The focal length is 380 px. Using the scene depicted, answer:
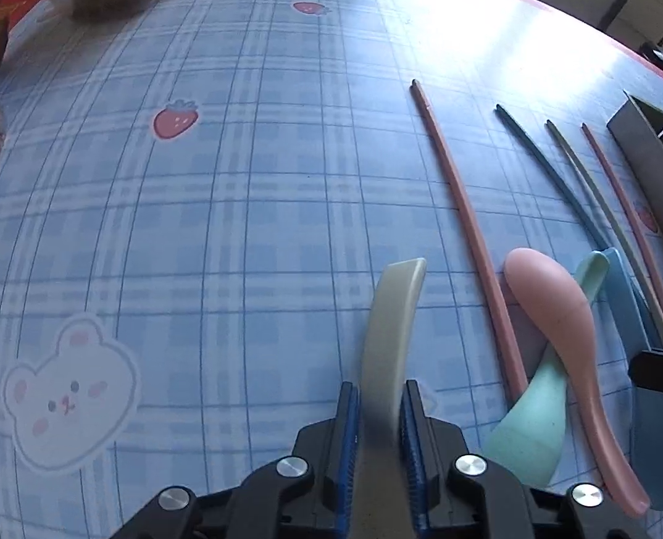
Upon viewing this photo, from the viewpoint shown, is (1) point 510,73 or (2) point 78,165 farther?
(1) point 510,73

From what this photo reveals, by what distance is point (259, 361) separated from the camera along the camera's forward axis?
0.132 metres

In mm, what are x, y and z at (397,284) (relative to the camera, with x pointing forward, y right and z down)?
(133, 23, 5)

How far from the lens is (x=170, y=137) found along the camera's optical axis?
0.563ft

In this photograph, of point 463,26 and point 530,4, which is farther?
point 530,4

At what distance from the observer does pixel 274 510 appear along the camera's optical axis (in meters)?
0.061

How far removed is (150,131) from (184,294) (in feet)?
0.311

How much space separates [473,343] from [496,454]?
48 mm

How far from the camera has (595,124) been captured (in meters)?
0.254

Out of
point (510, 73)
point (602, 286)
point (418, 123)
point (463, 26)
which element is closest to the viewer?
point (602, 286)

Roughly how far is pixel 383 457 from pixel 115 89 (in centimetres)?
23.6

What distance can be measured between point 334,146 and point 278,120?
3.3cm

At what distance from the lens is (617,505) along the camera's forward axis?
0.161 ft

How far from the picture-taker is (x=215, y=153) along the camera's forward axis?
17.0 centimetres

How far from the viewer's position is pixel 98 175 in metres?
0.157

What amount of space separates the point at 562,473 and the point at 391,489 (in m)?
0.090

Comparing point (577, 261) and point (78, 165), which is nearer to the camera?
point (78, 165)

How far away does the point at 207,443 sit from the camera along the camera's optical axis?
0.381ft

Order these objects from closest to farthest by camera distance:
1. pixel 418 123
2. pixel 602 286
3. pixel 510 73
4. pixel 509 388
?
pixel 509 388 < pixel 602 286 < pixel 418 123 < pixel 510 73

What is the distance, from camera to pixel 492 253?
169 millimetres

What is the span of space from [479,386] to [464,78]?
211 mm

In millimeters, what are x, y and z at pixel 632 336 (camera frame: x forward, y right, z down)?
(146, 152, 31)

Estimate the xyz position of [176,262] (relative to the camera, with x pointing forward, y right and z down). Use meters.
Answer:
(0.144, -0.062, -0.004)
